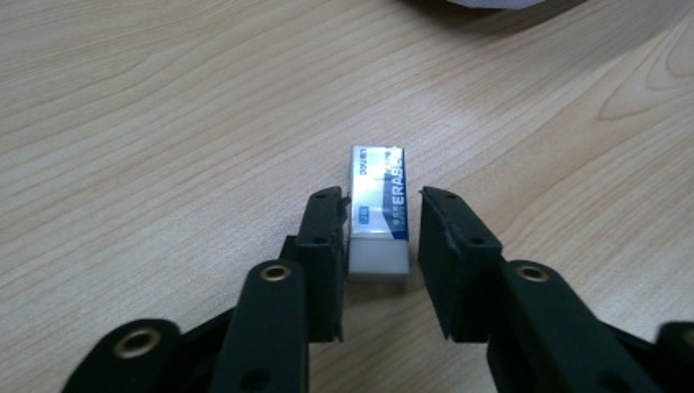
Estimate the distance that separates the surface at column 20, row 325 and the surface at column 470, row 58. [cm] Round it. Tell me briefly.
The distance is about 18cm.
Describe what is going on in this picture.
A black two-fingered gripper reaches in from the bottom of the view, with its open fingers on either side of a small eraser in a printed sleeve. The eraser rests on a light wood-grain surface. Part of a pale object is just visible at the top edge.
Distance from camera to the surface at column 500, row 236: does it exceed 30cm? Return a boolean.
False
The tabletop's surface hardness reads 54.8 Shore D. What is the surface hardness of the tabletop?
The tabletop's surface hardness is 54.8 Shore D.
Between the eraser at pixel column 377, row 207 and the surface at column 470, row 58, which is nearer the lens? Use a full sentence.
The nearer one is the eraser at pixel column 377, row 207.
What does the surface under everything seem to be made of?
Wood or wood-look laminate
What's the distance between the eraser at pixel column 377, row 207 and the surface at column 500, row 236? [cm] Round it. Tell me briefly.
About 5cm.
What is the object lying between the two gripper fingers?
It is a white eraser in a blue and white paper sleeve.
